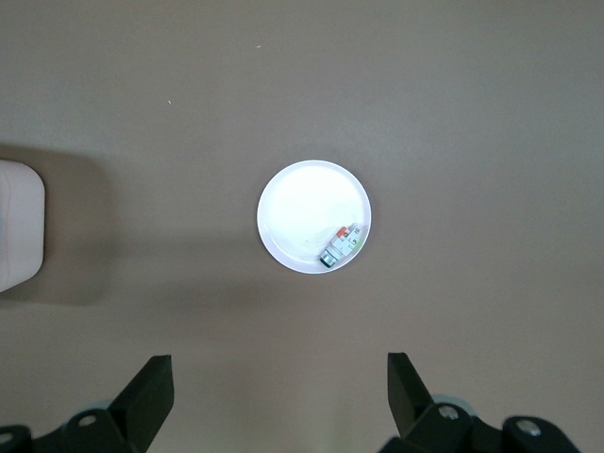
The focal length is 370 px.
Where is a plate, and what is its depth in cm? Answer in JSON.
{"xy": [313, 198], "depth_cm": 60.4}
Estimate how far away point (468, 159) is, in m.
0.60
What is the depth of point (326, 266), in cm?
60.4
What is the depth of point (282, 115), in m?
0.59
